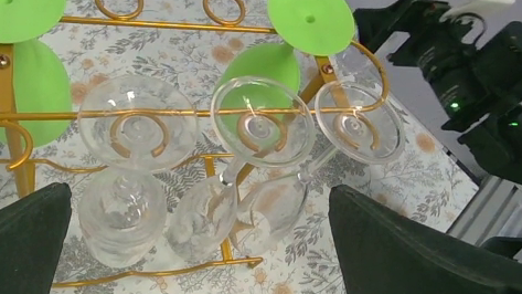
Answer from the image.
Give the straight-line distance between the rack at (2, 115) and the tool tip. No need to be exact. Approximately 14 centimetres.
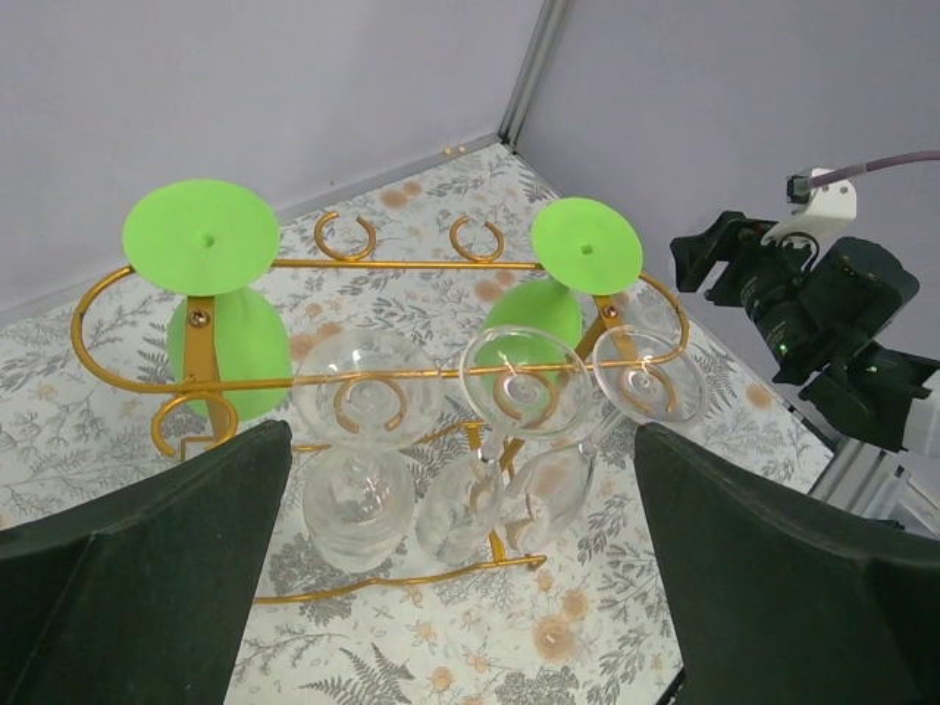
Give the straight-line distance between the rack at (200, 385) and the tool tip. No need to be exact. Approximately 16 centimetres.
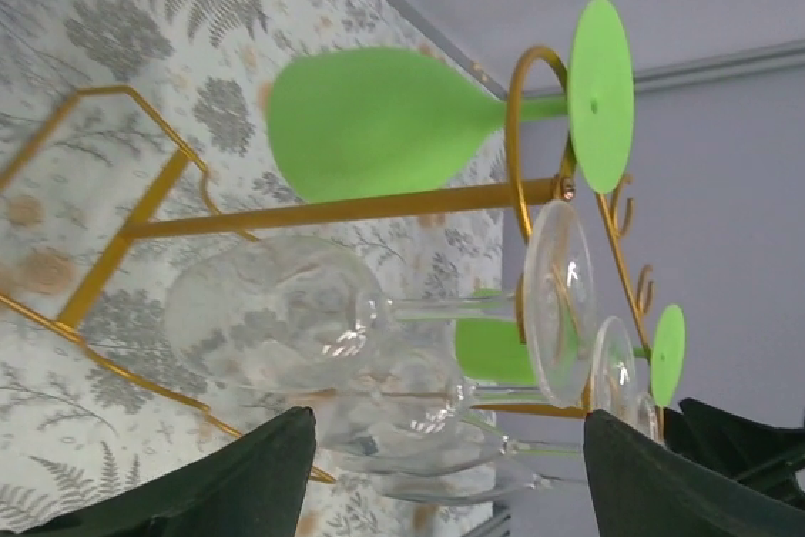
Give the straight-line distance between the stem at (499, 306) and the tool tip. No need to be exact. Approximately 5 centimetres.
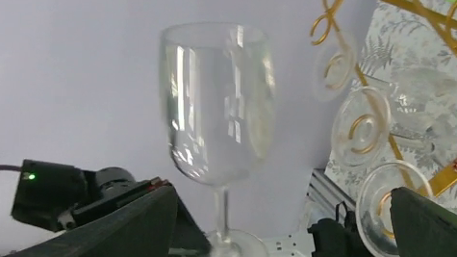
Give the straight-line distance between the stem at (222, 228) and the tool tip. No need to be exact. Approximately 16 centimetres.
